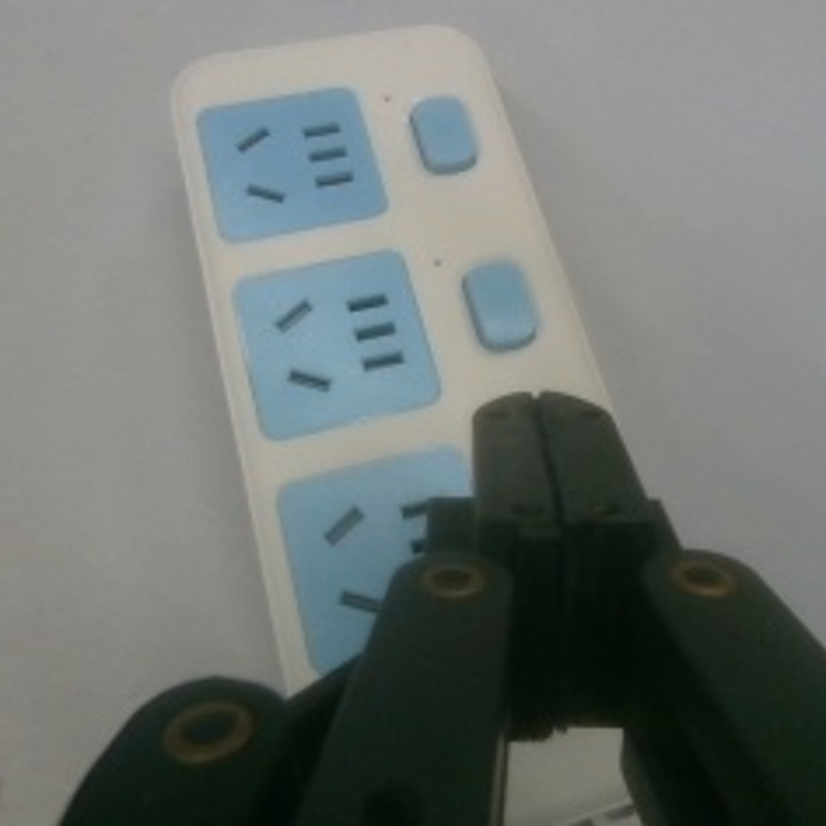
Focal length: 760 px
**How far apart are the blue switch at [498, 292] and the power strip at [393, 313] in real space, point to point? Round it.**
2 centimetres

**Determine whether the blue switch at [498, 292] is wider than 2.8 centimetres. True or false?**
False

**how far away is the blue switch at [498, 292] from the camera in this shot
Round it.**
15 centimetres

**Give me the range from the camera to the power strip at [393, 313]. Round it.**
15 centimetres

